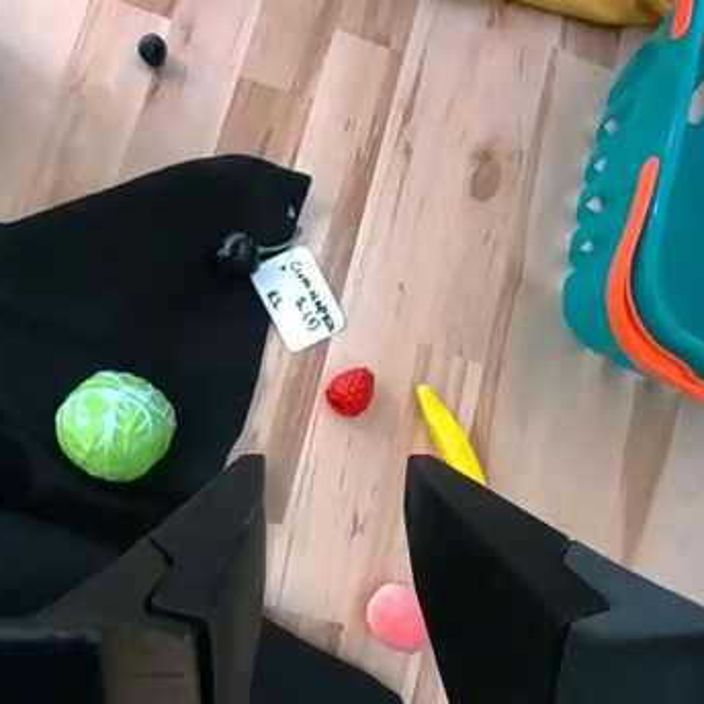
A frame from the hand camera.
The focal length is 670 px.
**Which side of the pink ball @ 398,614, left or right in the camera view, faces away from the lime-green cabbage ball @ 113,426?**
Right

**Would choosing the red berry @ 348,391 be an error if the request was for whichever of the red berry @ 348,391 and the lime-green cabbage ball @ 113,426 is further left in the image?**
Yes

**Would you agree or disagree that, from the camera's view, the yellow pepper @ 447,430 is not on the gripper's left?**
Agree

**If the camera image were accidentally flipped horizontally twice, which side of the gripper would the pink ball @ 398,614 be on, right or left?**
Right

**Which direction in the camera image, left or right, would you advise sending the gripper so it ends up nearer the yellow pepper @ 447,430?**
Right

